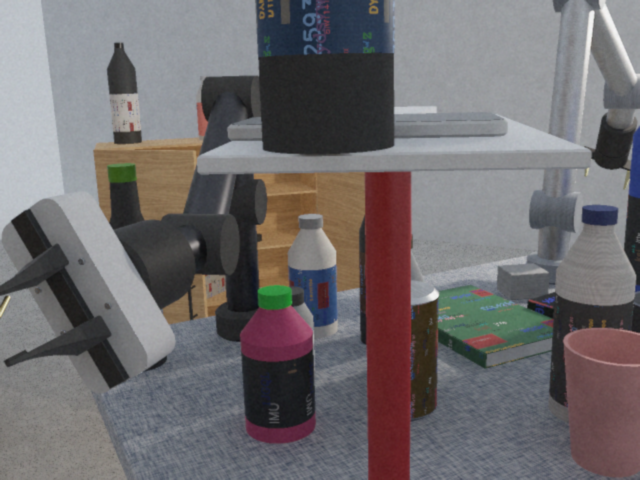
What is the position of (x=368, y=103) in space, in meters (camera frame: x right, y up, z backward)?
(0.020, 0.056, -0.276)

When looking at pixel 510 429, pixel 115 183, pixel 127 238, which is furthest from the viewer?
pixel 115 183

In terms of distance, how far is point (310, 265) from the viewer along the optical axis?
0.815 meters

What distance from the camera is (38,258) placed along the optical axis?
427mm

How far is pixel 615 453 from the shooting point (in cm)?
52.9

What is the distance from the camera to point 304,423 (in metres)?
0.606

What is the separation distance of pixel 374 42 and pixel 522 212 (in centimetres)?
400.5

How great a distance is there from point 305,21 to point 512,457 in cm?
44.1

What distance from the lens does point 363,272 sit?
793 millimetres

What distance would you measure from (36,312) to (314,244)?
110.66 inches

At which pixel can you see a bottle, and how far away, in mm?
(315, 273), 817 mm

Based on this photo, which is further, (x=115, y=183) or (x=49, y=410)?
(x=49, y=410)

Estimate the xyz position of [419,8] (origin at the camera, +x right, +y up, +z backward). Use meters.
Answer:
(0.611, 1.421, -4.106)

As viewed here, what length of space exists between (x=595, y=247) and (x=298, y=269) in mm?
357

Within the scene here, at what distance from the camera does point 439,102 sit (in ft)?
13.709

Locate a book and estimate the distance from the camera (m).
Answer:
(490,327), 0.809 m

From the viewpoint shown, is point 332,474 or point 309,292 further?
point 309,292

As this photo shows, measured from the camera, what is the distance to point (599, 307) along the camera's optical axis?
584mm

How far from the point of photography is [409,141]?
0.317m
